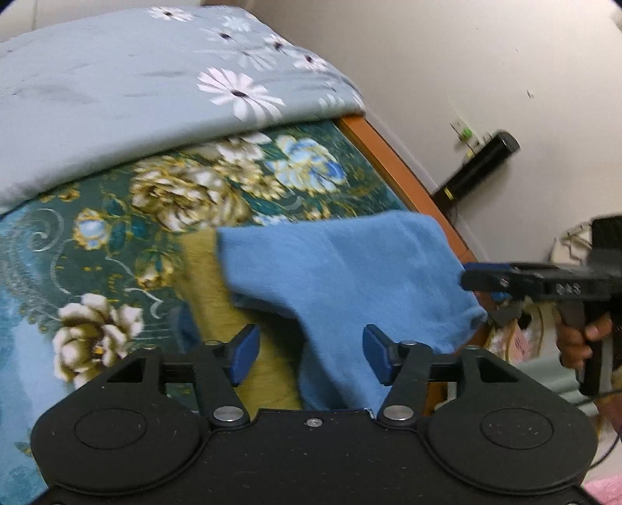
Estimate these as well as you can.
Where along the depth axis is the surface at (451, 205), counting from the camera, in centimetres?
152 centimetres

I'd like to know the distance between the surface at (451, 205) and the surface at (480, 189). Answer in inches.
10 inches

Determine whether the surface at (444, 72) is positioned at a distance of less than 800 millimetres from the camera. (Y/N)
N

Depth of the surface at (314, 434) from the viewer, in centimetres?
5 centimetres

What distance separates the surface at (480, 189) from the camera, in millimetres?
1524 millimetres

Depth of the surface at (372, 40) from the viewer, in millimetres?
1588 millimetres

